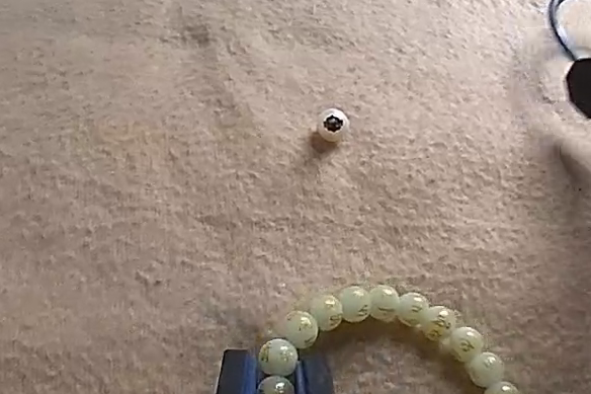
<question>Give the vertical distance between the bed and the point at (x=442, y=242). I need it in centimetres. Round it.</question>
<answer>0cm</answer>
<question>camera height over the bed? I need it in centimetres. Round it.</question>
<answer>12cm</answer>
